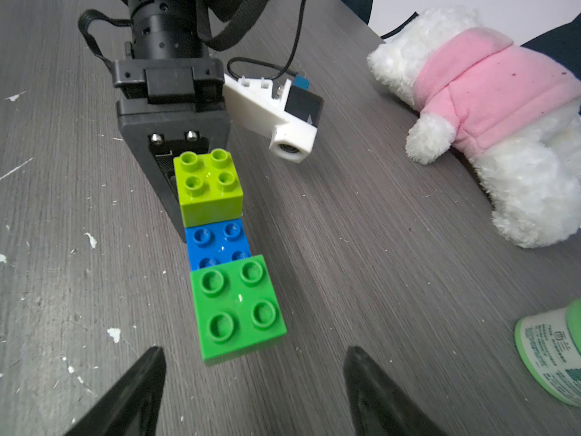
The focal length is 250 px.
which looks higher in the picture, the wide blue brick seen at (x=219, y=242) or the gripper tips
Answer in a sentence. In the picture, the wide blue brick seen at (x=219, y=242) appears higher than the gripper tips.
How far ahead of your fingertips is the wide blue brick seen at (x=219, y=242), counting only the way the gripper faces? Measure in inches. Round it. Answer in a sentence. The gripper's remaining advance to be level with the wide blue brick seen at (x=219, y=242) is 2 in.
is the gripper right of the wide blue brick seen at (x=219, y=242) yes
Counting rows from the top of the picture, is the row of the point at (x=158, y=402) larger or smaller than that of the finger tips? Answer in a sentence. The row number is larger for the point at (x=158, y=402).
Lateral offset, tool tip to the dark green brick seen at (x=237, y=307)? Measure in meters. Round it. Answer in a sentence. The sideways correction needed to align the end effector with the dark green brick seen at (x=237, y=307) is 0.01 m to the left.
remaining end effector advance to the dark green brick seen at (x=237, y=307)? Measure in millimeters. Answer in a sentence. Moving straight along its axis, the tool tip reaches the level of the dark green brick seen at (x=237, y=307) after 7 mm.
